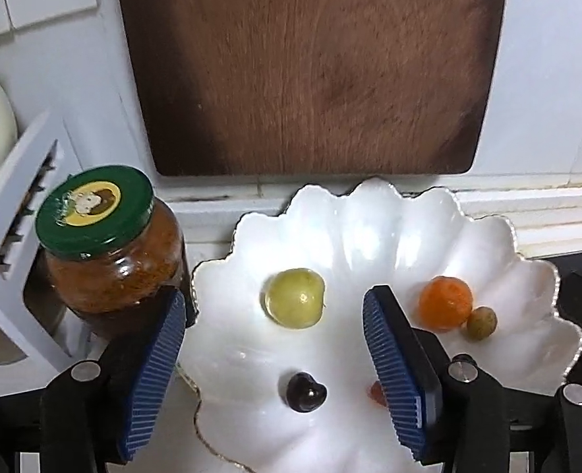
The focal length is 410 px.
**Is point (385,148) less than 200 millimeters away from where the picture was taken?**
no

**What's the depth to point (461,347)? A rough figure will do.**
299 millimeters

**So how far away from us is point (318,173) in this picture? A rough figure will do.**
323 millimeters

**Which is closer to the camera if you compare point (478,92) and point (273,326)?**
point (478,92)

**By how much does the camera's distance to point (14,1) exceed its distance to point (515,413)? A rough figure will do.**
153 millimeters

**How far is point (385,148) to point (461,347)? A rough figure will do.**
171 millimeters

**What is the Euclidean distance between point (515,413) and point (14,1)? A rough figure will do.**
378 millimeters

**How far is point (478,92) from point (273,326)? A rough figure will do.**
240 millimeters

